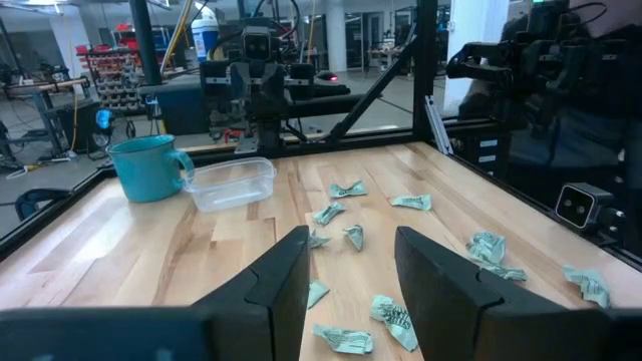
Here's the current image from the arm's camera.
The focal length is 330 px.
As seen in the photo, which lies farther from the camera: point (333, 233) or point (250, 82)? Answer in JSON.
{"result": "point (250, 82)"}
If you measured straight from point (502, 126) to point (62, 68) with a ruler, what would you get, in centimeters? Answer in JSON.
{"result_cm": 422.0}
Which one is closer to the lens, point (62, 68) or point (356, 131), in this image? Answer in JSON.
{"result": "point (356, 131)"}
